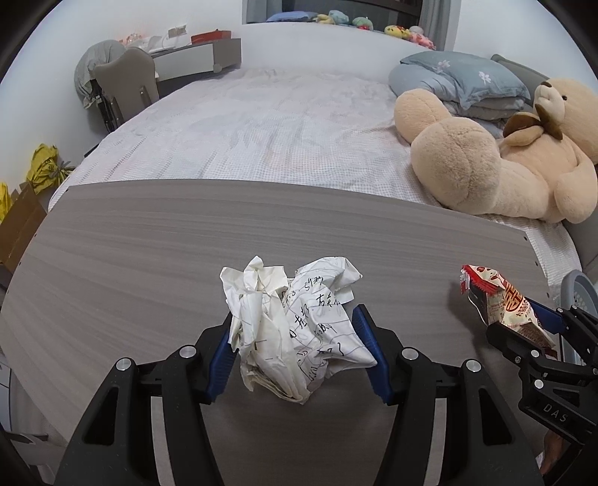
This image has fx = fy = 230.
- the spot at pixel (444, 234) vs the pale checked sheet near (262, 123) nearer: The spot at pixel (444, 234)
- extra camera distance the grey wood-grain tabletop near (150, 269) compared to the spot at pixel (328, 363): 8 centimetres
